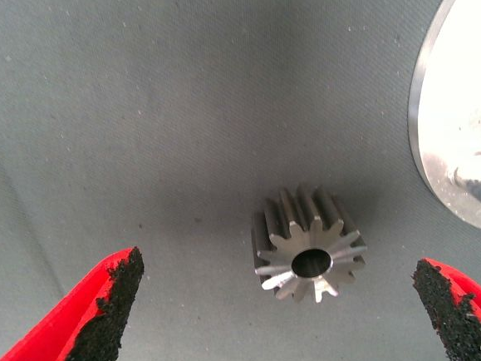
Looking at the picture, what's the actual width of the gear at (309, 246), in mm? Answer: 40
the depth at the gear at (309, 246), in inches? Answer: 4.5
